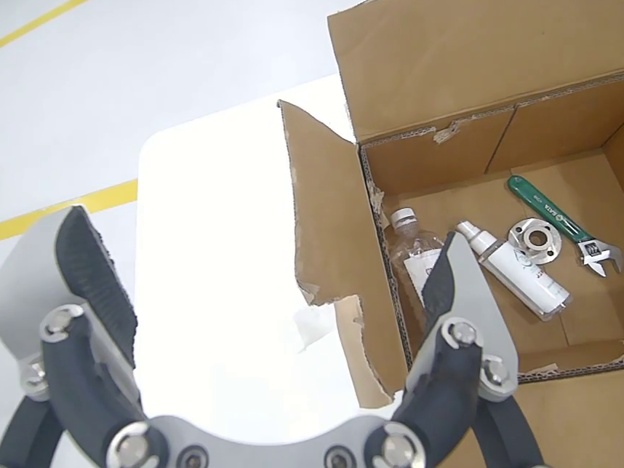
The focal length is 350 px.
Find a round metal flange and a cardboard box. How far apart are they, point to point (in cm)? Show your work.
Round metal flange: at (534, 237), depth: about 41.2 cm
Cardboard box: at (543, 63), depth: about 30.0 cm
Difference across the image: about 17.8 cm
Depth difference = 41.2 - 30.0 = 11.2 cm
Straight-line distance = sqrt(difference across the image^2 + depth difference^2) = sqrt(17.8^2 + 11.2^2) = 21.0 cm
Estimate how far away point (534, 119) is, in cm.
34.4
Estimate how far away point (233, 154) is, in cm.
60.1
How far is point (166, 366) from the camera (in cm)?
52.2
